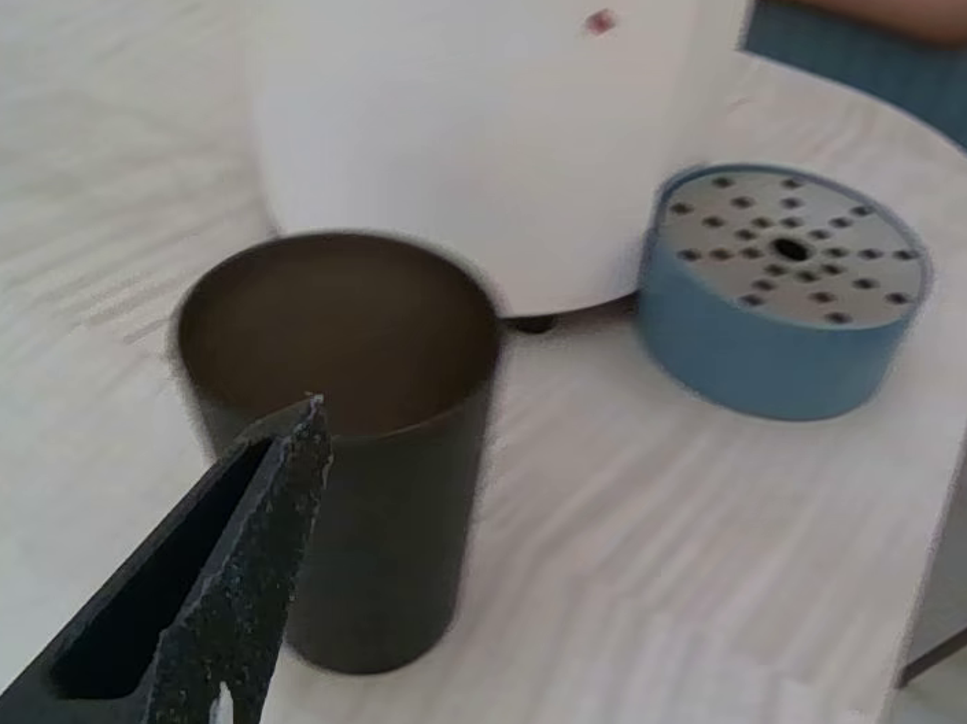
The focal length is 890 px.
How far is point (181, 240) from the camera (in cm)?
43.2
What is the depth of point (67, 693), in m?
0.09
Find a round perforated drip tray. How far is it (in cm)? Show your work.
Location: (796, 248)
Edge pixels: (663, 220), (927, 278)
Span in pixels = sqrt((927 - 663)**2 + (278 - 220)**2) = 270 px
True span ~ 11.8 cm
Depth = focal length * true span / span in pixels = 890 * 11.8 / 270 = 38.9 cm
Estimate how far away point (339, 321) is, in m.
0.26
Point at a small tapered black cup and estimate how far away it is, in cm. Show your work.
Location: (344, 317)
Edge pixels: (300, 236), (442, 634)
Span in pixels = sqrt((442 - 300)**2 + (634 - 236)**2) = 423 px
True span ~ 12.9 cm
Depth = focal length * true span / span in pixels = 890 * 12.9 / 423 = 27.1 cm
